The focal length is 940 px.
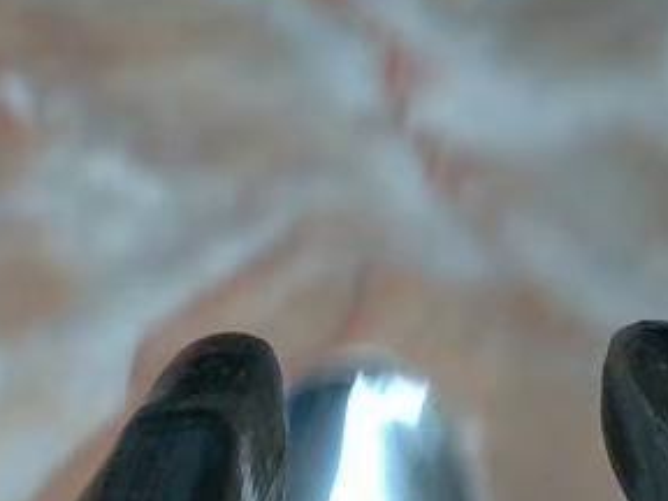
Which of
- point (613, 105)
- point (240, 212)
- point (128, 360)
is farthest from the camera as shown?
point (613, 105)

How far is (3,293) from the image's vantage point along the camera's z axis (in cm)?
21.9

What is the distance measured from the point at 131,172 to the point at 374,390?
0.359 feet

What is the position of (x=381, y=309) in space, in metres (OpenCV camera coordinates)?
(0.011, 0.014, 0.218)

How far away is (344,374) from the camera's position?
0.192 meters

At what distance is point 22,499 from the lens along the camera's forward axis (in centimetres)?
17.3

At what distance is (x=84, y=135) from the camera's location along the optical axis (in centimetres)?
27.4

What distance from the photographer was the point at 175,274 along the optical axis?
0.226 meters

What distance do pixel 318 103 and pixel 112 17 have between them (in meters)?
0.094

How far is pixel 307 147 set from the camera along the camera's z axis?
0.899ft

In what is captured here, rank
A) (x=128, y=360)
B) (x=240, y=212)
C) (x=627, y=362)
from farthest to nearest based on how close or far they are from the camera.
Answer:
1. (x=240, y=212)
2. (x=128, y=360)
3. (x=627, y=362)

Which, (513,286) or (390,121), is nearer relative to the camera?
(513,286)

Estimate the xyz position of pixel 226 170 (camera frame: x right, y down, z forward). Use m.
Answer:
(-0.030, -0.022, 0.262)

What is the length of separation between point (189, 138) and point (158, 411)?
205 mm

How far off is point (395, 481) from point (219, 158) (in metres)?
0.129

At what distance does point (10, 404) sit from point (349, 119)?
13.9 cm

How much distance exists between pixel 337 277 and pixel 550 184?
7.4 centimetres

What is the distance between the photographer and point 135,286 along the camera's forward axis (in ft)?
0.728

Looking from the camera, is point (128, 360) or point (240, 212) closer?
point (128, 360)

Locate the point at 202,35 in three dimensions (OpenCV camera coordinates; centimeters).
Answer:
(-4.6, -7.4, 33.0)

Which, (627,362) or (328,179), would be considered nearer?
(627,362)

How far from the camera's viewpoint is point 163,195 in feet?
0.824

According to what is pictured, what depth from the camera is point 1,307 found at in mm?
215
